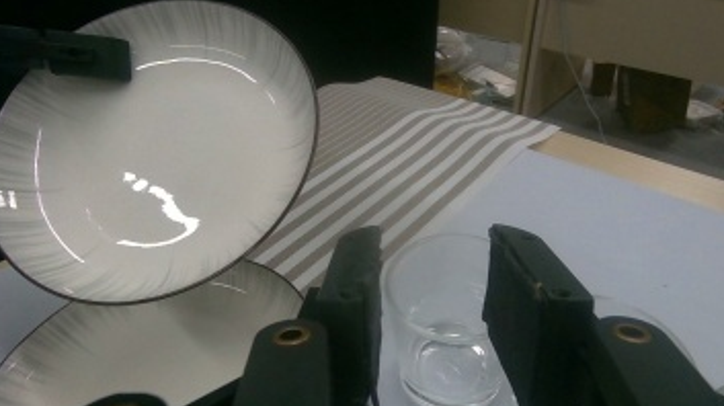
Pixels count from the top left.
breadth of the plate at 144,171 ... 186 millimetres
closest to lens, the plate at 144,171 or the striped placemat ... the plate
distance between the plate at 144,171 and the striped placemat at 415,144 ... 296 millimetres
